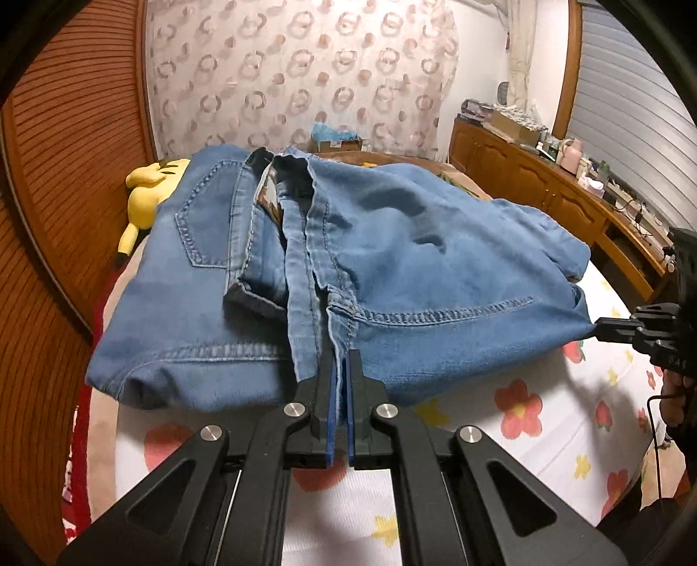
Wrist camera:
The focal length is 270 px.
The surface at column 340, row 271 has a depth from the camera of 0.16 m.
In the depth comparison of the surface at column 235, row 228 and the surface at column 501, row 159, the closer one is the surface at column 235, row 228.
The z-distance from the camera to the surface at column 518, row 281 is 0.19 m.
